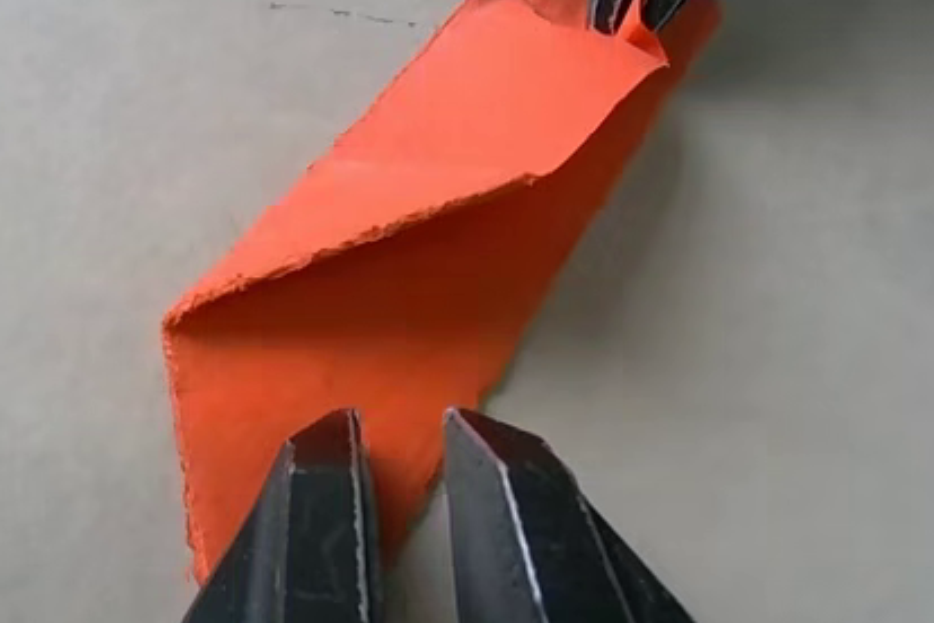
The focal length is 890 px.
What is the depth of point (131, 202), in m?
0.124
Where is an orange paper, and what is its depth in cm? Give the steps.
Position in the image: (382, 294)
Endpoints: (291, 189), (522, 331)
Size in pixels = sqrt((522 - 291)**2 + (331 - 189)**2) = 271 px
Actual size ~ 3.7 cm
Depth = focal length * actual size / size in pixels = 890 * 3.7 / 271 = 12.2 cm
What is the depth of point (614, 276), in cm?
12.6
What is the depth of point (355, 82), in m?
0.139
